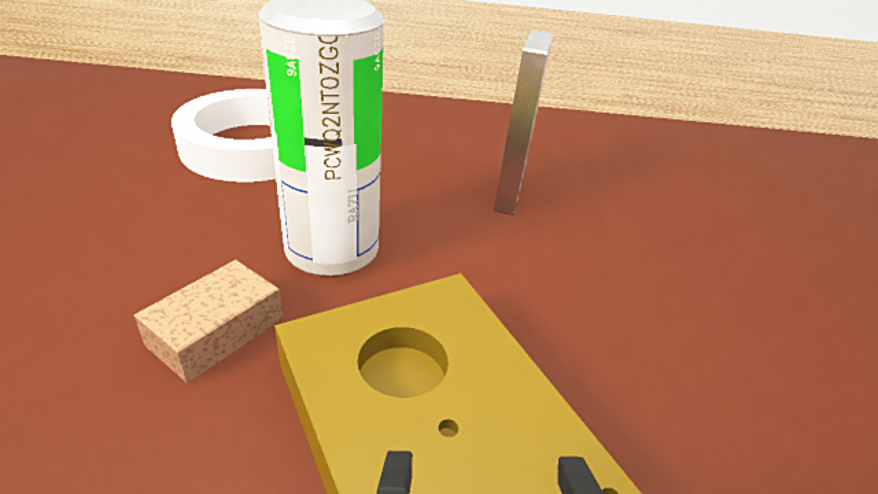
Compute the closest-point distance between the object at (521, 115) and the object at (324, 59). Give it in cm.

8.7

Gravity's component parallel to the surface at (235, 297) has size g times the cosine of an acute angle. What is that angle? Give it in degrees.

90

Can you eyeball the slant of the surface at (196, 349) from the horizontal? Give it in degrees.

89

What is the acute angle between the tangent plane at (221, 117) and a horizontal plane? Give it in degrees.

90

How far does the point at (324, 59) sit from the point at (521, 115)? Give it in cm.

13.8

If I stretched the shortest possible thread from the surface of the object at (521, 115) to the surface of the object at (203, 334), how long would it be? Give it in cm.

16.0

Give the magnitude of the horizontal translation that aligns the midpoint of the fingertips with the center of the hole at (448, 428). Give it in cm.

4.5

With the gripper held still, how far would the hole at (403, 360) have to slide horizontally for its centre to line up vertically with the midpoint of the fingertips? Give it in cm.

7.8

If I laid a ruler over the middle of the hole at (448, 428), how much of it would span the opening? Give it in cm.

0.7

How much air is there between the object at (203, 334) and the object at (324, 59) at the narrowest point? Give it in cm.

2.8

